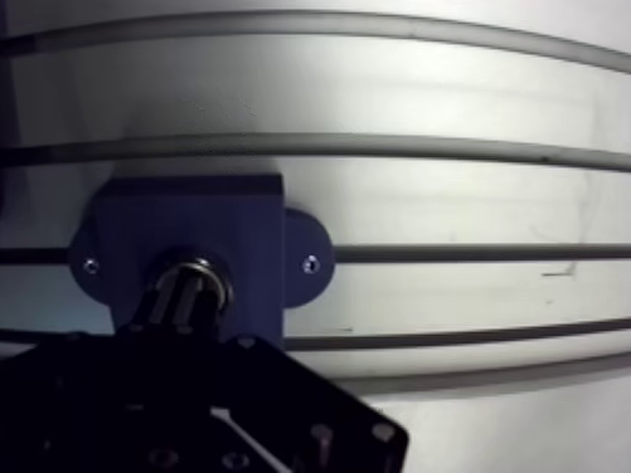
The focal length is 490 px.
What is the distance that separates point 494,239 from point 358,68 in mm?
102

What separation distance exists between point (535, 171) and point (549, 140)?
1.6 cm

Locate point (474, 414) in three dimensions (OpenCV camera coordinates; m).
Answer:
(0.093, 0.101, 0.255)

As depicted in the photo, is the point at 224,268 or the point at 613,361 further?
the point at 613,361

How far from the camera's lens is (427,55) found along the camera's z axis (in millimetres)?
182

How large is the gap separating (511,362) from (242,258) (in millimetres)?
171

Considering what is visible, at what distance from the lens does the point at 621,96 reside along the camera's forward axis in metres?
0.193

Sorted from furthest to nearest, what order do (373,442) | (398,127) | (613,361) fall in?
(613,361) > (398,127) > (373,442)

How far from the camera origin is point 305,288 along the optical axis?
0.684 feet

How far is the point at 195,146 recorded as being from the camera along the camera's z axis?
0.635 feet

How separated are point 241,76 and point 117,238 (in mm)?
80

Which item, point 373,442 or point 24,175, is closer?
point 373,442

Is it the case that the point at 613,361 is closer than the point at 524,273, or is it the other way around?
the point at 524,273

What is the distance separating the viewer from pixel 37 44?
167mm

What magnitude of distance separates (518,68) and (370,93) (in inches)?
2.64

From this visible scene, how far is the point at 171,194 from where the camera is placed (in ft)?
0.574

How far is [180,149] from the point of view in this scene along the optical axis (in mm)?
193

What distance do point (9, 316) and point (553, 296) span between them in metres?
0.292

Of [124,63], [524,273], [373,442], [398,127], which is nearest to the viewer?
[373,442]

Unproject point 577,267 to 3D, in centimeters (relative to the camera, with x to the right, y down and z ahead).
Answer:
(14.1, 1.6, 23.2)

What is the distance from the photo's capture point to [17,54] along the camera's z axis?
6.53 inches

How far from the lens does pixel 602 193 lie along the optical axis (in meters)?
0.214

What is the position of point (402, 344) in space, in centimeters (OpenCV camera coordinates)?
(4.6, 5.6, 24.4)
